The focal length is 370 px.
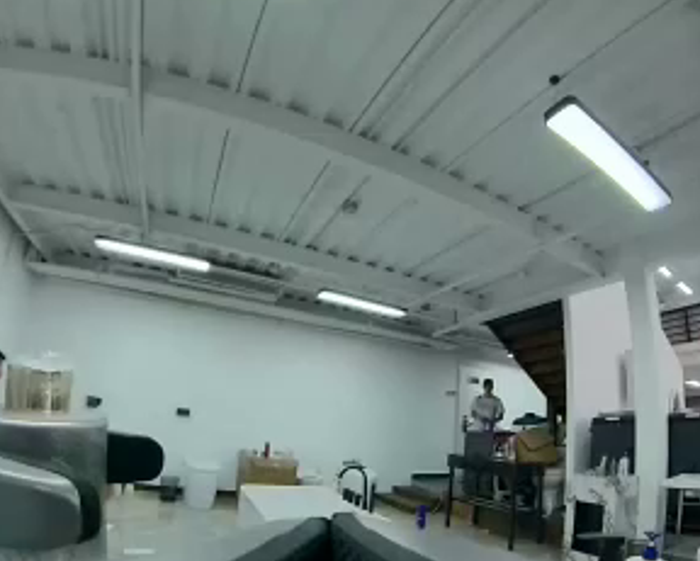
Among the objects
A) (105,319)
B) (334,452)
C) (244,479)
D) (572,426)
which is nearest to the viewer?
(572,426)

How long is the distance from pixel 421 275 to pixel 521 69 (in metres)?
2.996

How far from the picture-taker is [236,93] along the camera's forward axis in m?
2.210

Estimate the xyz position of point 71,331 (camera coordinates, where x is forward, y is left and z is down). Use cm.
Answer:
(419.2, 378.1, 60.3)

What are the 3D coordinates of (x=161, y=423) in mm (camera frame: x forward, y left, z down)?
(4322, 2540, 1890)

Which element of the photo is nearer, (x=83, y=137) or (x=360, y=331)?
(x=83, y=137)

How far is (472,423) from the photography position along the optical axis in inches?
206.77

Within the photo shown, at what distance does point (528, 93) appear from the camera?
204.9 centimetres

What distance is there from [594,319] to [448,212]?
8.441ft

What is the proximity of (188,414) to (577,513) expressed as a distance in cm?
467.3

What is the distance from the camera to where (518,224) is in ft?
10.094

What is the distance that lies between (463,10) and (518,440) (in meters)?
4.061

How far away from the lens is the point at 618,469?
2645 mm

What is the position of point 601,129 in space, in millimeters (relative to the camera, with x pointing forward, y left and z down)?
(1778, -1374, -856)

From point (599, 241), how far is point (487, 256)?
1190mm

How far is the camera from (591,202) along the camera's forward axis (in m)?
2.907

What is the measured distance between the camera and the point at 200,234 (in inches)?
146.10

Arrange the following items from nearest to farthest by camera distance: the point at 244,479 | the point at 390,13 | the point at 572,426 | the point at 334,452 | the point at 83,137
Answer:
the point at 390,13 → the point at 83,137 → the point at 572,426 → the point at 244,479 → the point at 334,452

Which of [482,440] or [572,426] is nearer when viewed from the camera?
[572,426]

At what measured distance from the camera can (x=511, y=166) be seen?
2674 millimetres

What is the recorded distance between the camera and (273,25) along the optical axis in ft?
5.862

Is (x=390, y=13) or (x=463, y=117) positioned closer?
(x=390, y=13)

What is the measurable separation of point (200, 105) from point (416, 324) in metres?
4.836
